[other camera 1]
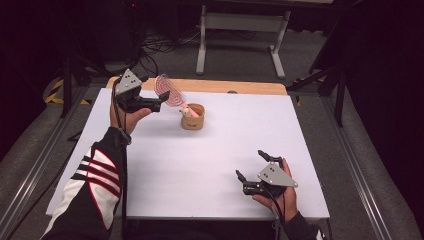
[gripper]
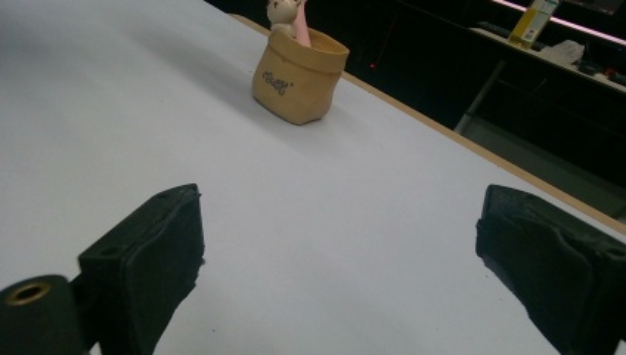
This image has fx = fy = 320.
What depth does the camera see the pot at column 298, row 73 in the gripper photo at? about 0.294 meters
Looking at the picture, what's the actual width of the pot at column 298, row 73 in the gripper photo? about 0.078 meters
